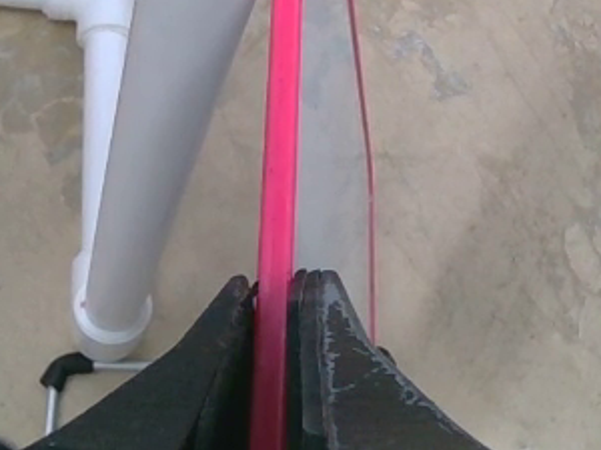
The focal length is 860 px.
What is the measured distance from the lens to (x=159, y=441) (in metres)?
0.080

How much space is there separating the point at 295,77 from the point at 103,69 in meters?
0.315

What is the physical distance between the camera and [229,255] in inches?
18.23

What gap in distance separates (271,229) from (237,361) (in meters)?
0.044

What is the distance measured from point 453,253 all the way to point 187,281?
158 millimetres

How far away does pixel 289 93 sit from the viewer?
0.511ft

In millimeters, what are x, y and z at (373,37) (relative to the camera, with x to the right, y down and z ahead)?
(47, -123, 550)

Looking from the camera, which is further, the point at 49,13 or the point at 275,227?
the point at 49,13

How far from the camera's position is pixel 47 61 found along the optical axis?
1.547ft

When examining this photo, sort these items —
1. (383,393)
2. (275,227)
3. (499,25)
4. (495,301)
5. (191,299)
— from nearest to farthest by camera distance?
(383,393) < (275,227) < (191,299) < (495,301) < (499,25)

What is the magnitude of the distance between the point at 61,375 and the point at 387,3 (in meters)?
0.315

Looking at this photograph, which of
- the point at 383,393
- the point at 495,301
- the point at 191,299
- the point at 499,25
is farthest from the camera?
the point at 499,25

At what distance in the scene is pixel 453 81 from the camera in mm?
555

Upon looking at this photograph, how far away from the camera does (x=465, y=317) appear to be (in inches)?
19.36

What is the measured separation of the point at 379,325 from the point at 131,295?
6.46 inches

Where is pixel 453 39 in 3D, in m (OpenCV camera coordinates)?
(0.104, -0.126, 0.570)

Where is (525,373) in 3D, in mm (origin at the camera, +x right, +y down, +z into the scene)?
(127, 83, 490)

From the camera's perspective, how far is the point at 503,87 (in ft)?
1.862

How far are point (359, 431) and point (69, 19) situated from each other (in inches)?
17.02

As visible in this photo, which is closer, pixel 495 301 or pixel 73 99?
pixel 73 99

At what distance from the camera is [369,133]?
1.682ft

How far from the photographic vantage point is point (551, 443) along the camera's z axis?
478mm
